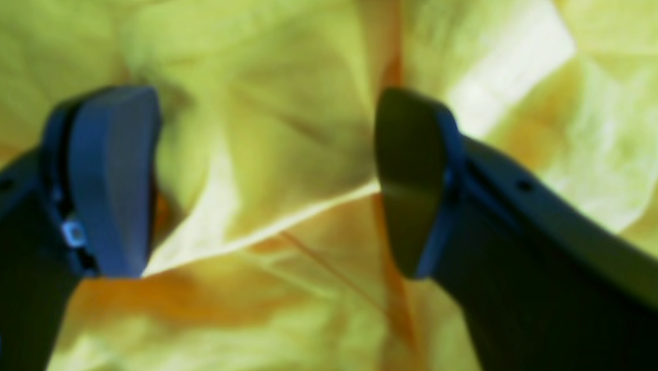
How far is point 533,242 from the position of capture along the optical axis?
71mm

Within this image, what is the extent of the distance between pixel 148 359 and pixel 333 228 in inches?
2.69

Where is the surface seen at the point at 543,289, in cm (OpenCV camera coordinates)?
(3.0, 1.4, 7.1)

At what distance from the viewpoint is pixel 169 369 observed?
13.6cm

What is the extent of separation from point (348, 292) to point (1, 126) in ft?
0.376

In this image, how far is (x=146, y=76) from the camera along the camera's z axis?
12.1 cm

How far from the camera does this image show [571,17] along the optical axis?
0.125 m

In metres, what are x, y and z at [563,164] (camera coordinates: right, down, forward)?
(0.061, -0.006, 0.128)

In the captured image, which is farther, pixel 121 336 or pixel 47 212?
pixel 121 336

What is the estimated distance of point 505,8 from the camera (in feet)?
0.351

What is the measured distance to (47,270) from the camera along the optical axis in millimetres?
76

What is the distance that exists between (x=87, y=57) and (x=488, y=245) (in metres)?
0.113

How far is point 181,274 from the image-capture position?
132mm

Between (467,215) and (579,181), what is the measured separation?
0.206 ft

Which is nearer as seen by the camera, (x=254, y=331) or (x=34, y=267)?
(x=34, y=267)

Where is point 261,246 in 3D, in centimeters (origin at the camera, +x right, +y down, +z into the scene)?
(-2.0, 1.8, 13.2)

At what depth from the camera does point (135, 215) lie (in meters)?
0.091

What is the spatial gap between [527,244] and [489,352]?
0.023 meters

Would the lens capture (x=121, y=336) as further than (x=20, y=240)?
Yes

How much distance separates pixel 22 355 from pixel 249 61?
87mm

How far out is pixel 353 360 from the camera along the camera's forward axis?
14.1 centimetres
